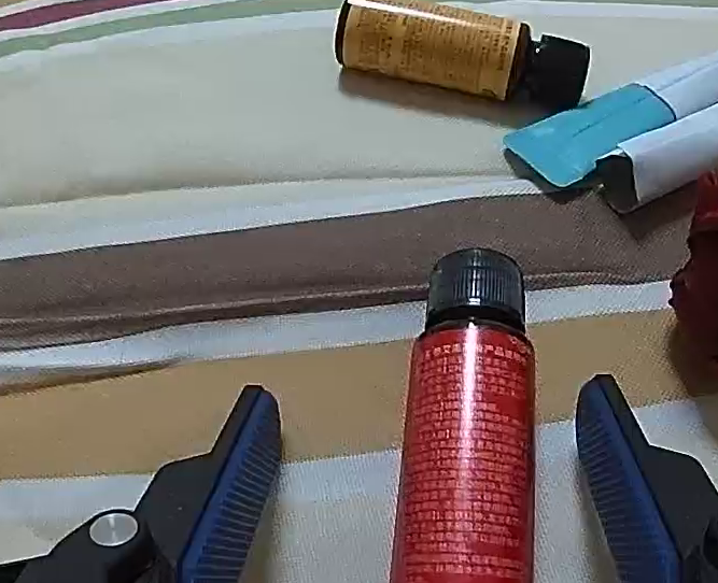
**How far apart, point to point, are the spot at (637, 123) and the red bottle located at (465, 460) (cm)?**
11.1

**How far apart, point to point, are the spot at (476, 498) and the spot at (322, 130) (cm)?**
10.9

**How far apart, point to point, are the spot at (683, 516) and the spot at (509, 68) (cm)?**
12.6

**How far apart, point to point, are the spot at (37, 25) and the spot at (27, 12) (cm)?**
1.4

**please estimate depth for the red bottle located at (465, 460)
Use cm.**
10.3

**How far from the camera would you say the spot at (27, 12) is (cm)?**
21.2

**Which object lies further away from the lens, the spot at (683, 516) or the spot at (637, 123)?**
spot at (637, 123)

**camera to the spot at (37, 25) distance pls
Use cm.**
20.6

